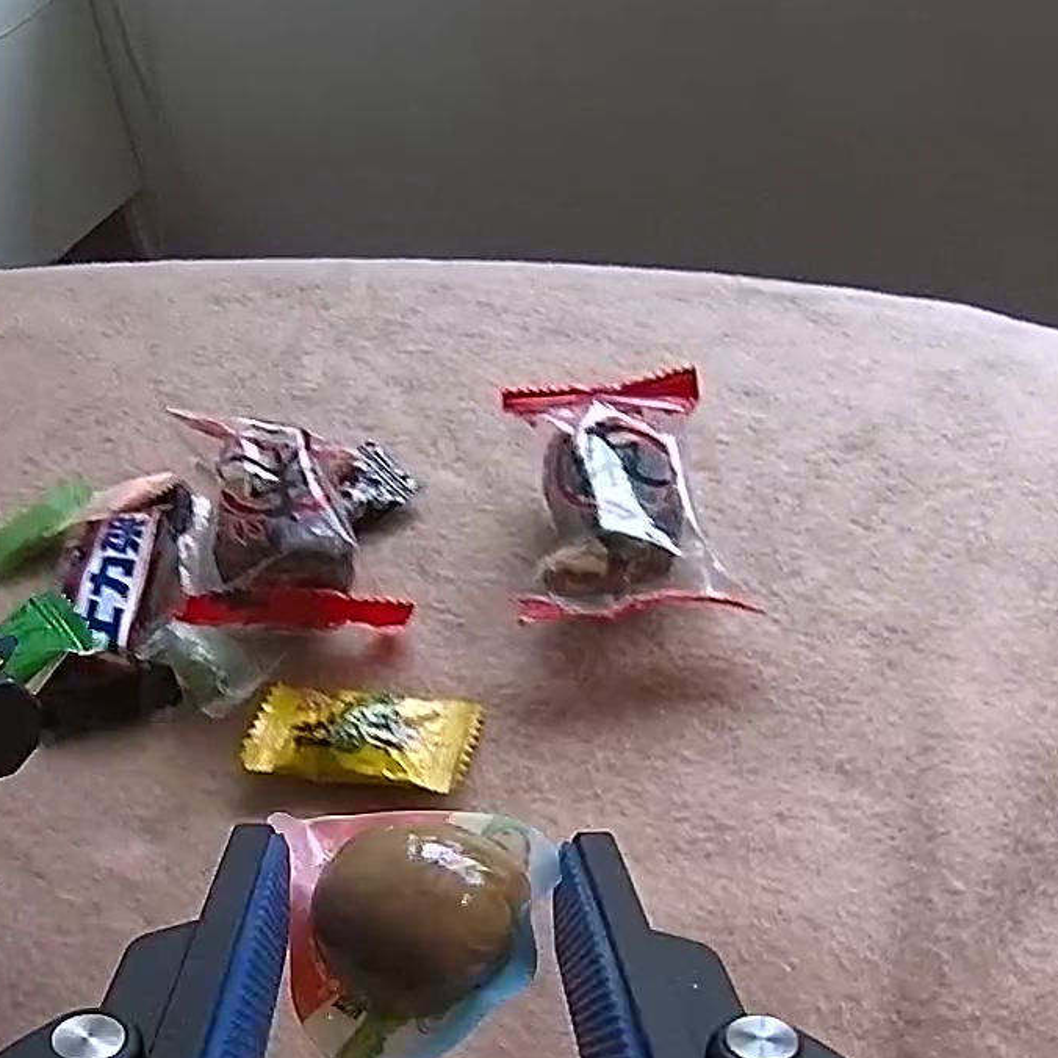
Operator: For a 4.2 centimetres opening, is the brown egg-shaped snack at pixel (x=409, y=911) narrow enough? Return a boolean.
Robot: true
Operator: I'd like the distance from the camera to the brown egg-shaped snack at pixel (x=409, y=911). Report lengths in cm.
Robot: 11 centimetres
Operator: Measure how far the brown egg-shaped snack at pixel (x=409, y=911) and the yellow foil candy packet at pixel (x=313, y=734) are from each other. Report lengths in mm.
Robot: 98 millimetres
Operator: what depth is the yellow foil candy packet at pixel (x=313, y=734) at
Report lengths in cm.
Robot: 20 centimetres
